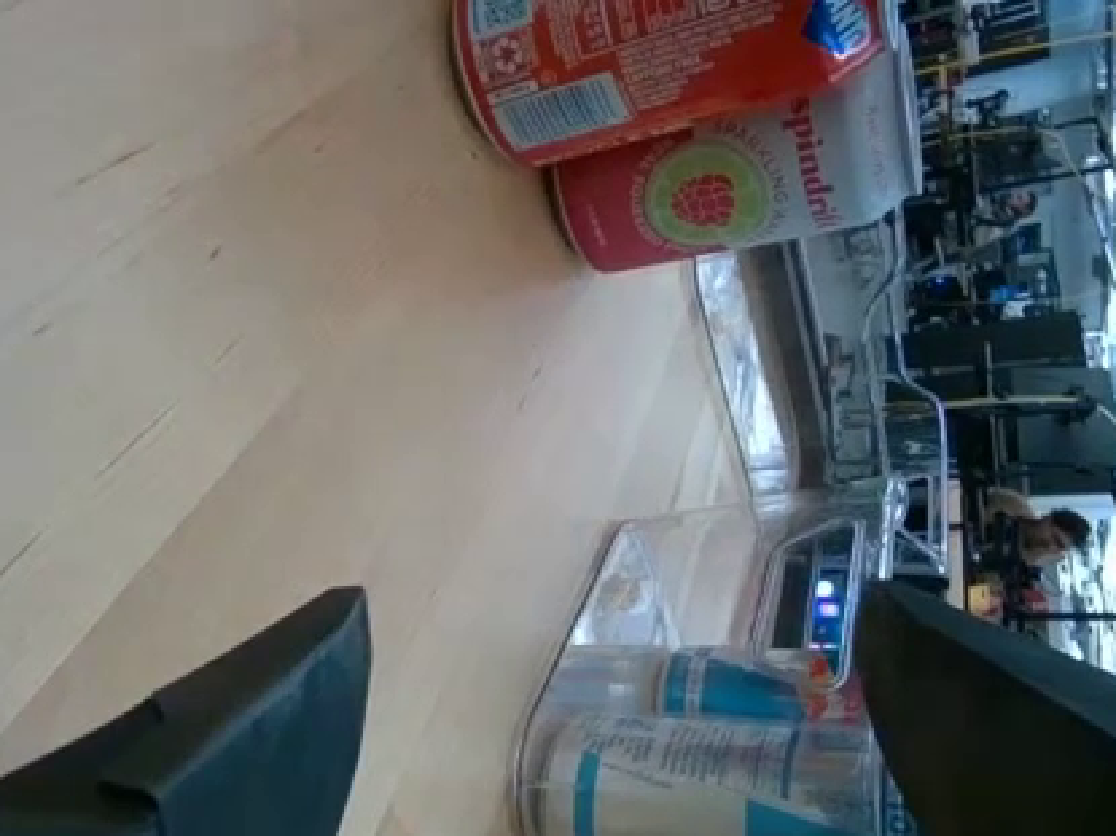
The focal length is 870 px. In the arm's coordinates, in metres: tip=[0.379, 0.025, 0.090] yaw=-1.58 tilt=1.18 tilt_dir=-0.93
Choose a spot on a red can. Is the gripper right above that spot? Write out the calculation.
Red can: at (595, 76)
Where the gripper would land: (91, 640)
Gap right in the picture ~ 0.100 m
Gap up in the picture ~ 0.164 m
Picture right, in the arm's axes = (cos(yaw), sin(yaw)) = (cos(-1.58), sin(-1.58)) = (-0.009, -1.000)
Picture up, in the arm's axes = (-sin(yaw), cos(yaw)) = (1.000, -0.009)
Move = gap right * picture right + gap up * picture up = 0.100 * (-0.009, -1.000) + 0.164 * (1.000, -0.009) = (0.163, -0.101) m
Goal = tip + move = (0.379, 0.025) + (0.163, -0.101) = (0.542, -0.076) m
Distance to move = sqrt(0.163**2 + (-0.101)**2) = 0.192 m
Lined up (within 0.02 m)? 0.192 >= 0.02, so no
